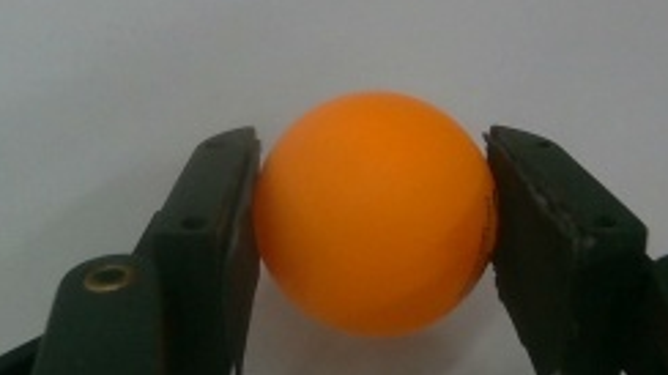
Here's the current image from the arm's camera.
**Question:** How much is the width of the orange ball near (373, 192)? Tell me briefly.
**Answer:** Measured across, the orange ball near (373, 192) comes to 0.03 metres.

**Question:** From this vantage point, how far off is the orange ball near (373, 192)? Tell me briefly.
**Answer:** Relative to the camera, the orange ball near (373, 192) sits at a depth of 0.07 metres.

